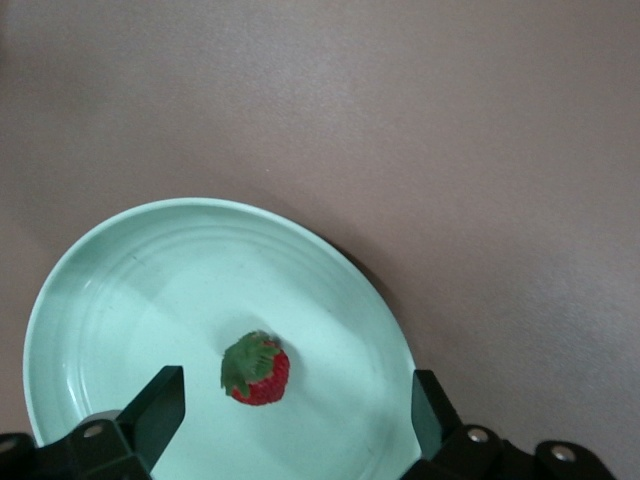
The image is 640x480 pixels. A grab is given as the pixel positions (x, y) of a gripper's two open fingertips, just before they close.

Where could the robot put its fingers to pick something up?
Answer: [[213, 329], [307, 398]]

